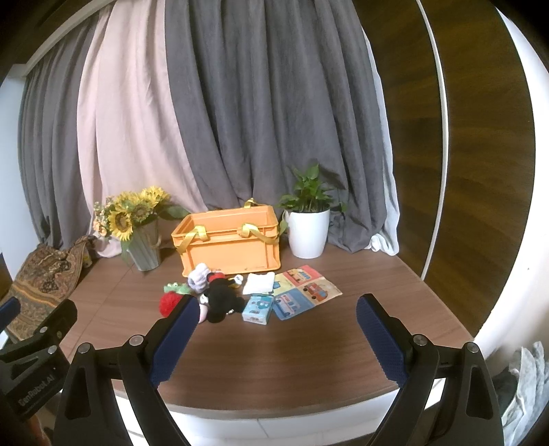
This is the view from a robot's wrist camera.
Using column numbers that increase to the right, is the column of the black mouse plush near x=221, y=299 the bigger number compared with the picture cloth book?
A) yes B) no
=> B) no
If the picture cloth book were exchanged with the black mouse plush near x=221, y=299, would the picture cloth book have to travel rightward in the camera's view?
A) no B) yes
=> A) no
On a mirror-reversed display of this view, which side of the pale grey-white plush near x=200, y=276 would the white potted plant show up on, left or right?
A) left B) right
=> A) left
